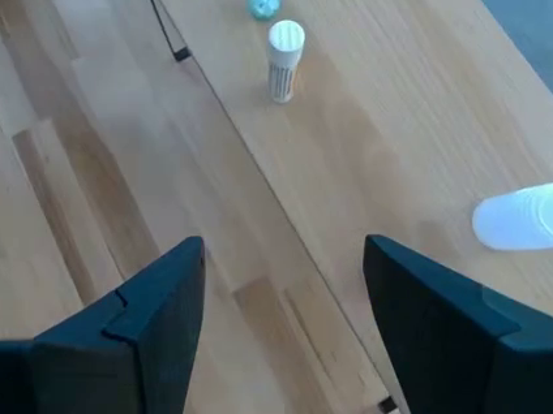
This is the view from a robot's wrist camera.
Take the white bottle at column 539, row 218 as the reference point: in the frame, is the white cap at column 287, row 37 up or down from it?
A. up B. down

A

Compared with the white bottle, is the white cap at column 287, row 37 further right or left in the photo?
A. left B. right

A

